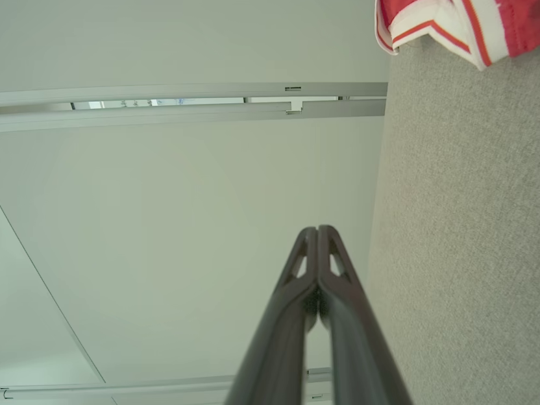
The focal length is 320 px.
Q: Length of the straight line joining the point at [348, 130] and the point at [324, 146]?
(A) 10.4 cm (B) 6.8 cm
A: (B)
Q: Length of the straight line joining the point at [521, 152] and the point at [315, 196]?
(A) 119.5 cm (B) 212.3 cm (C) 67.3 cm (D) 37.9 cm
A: (C)
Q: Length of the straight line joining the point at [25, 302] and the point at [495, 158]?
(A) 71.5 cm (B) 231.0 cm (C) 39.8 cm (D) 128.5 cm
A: (D)
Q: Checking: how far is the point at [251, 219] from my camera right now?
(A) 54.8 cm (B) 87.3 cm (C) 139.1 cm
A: (B)
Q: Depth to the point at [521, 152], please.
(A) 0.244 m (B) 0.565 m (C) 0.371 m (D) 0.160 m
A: (D)
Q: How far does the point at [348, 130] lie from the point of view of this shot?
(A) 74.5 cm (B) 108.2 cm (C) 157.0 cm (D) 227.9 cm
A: (A)
